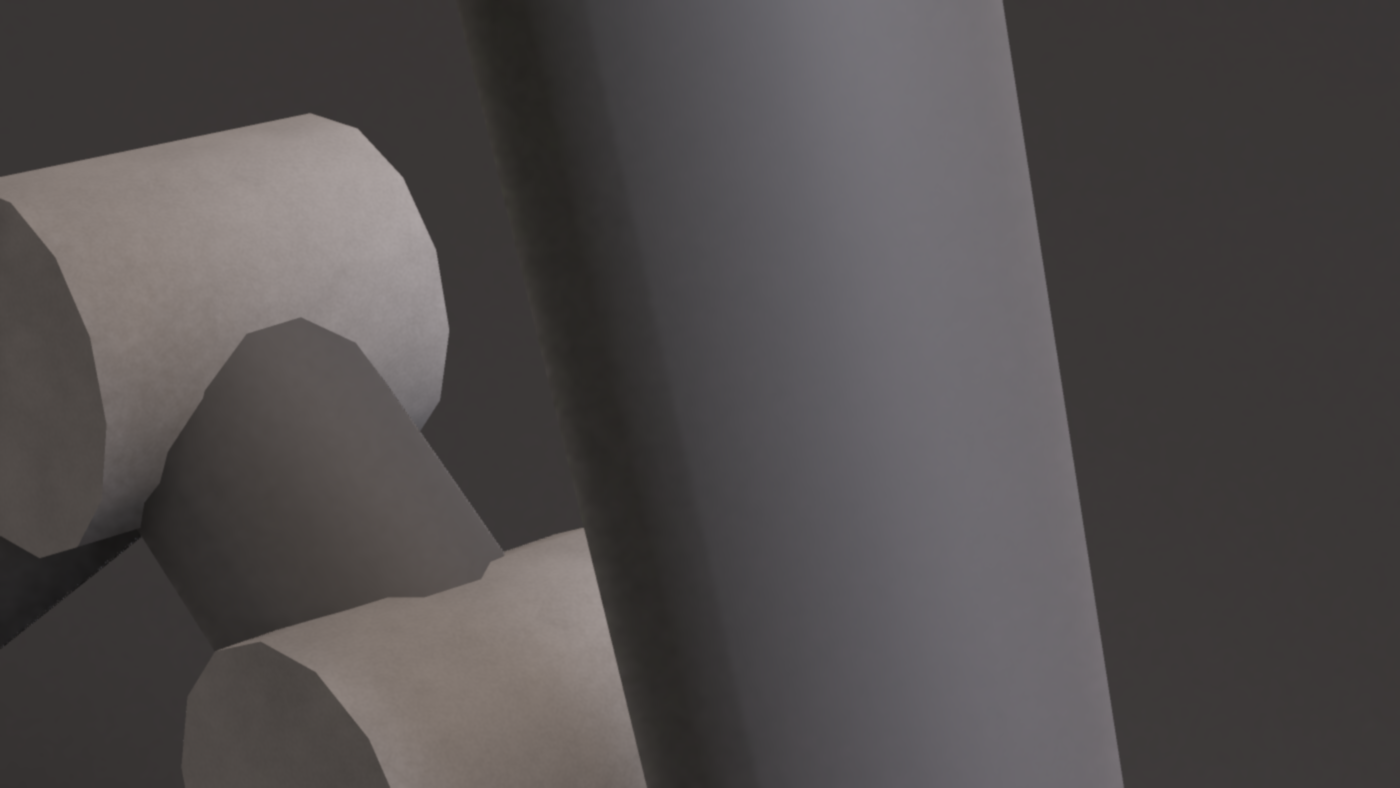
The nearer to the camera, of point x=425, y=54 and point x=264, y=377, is point x=264, y=377.
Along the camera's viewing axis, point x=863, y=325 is 40.7 centimeters out.
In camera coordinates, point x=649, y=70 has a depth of 39.0 centimeters.
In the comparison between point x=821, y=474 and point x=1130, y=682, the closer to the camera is point x=821, y=474.
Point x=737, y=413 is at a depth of 41.3 centimeters.
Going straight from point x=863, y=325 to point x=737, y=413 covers 2.3 centimeters.
